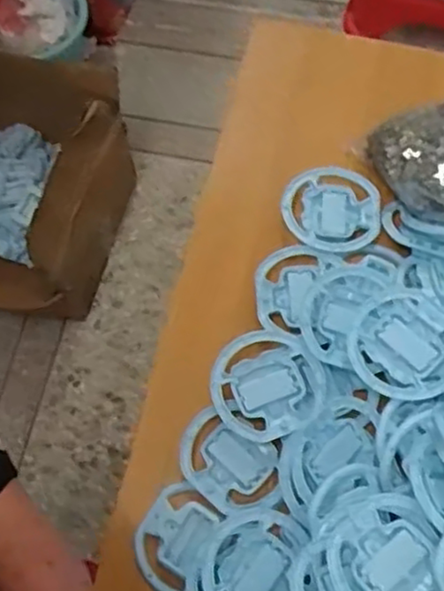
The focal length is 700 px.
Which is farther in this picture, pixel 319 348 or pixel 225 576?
pixel 319 348

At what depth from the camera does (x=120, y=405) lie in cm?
153.1

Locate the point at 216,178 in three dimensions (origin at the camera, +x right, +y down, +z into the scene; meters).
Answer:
(-0.007, -0.149, 0.900)

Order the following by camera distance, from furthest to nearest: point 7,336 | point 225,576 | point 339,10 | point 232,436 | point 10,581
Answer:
point 339,10 → point 7,336 → point 232,436 → point 225,576 → point 10,581

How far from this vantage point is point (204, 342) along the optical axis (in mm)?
957

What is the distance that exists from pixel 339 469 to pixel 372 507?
6.0cm

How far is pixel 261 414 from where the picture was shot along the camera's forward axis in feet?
2.211

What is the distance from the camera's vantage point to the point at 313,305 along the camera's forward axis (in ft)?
2.317

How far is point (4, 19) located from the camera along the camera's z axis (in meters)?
1.712

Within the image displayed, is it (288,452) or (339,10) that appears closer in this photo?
(288,452)

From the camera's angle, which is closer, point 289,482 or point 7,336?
point 289,482

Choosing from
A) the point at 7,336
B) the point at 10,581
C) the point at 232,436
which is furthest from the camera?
the point at 7,336

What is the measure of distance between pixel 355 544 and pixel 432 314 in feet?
0.771

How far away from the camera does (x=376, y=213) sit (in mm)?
757

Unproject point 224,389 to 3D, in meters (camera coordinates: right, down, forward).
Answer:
(0.002, 0.092, 0.683)

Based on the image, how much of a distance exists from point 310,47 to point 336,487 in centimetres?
54.5

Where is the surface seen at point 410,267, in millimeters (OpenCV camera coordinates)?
(195, -29, 743)

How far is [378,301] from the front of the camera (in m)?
0.696

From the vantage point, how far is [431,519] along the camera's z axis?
57.9 centimetres

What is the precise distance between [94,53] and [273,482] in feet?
5.538

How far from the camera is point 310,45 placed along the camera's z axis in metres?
0.891

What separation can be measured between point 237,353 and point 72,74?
102.7 centimetres

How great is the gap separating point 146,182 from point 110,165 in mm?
169
